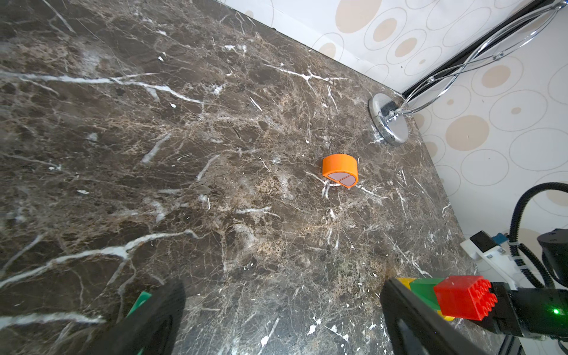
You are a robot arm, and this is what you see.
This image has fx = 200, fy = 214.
Does the spot at (294,68) appear deeper in the image than the spot at (352,44)? (Y/N)
N
Find the distance between the spot at (500,247) and the camera. No need to be exact.
35 centimeters
Quick sanity check: the spot at (54,15) more than 8 centimeters out from the camera? (Y/N)
Y
Estimate the distance between the camera and the spot at (366,169). No need to be exact.
42 centimeters
